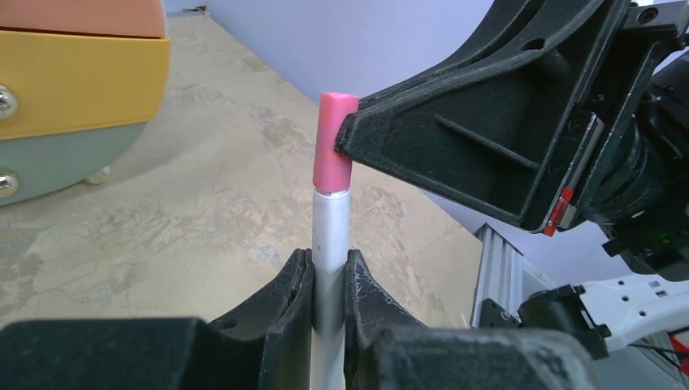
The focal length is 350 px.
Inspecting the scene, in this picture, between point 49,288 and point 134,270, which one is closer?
point 49,288

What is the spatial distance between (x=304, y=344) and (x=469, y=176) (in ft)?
0.277

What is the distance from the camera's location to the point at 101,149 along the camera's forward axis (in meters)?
0.300

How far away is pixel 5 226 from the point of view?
0.285 metres

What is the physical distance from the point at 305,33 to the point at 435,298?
524mm

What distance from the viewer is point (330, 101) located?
0.351 ft

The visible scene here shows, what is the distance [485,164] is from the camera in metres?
0.136

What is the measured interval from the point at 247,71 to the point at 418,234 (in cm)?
41.8

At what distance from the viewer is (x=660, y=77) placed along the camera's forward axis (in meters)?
0.175

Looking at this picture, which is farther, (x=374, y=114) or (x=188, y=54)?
(x=188, y=54)

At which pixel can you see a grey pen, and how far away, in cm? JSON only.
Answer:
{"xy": [331, 236], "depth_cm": 11.7}

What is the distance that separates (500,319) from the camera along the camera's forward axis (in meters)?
0.527

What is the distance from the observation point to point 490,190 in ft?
0.462

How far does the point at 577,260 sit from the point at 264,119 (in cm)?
63.2

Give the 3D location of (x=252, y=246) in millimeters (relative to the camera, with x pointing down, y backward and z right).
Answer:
(54, -397, -110)

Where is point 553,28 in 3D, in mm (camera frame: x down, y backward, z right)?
(-61, -125, 74)

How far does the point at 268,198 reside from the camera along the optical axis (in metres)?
0.457
